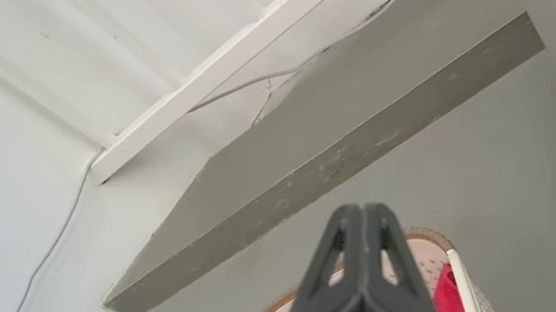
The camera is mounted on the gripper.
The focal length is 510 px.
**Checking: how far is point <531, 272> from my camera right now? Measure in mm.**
Roughly 507 millimeters from the viewpoint.

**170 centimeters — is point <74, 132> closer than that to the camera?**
yep

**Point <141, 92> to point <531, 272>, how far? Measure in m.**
It's about 0.804 meters.

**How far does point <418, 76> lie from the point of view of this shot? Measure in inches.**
Around 29.8 inches.

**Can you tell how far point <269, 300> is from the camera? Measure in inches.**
Maybe 31.8 inches.

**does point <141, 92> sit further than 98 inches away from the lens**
nope

